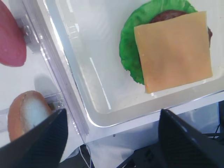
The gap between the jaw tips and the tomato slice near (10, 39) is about 138 mm.
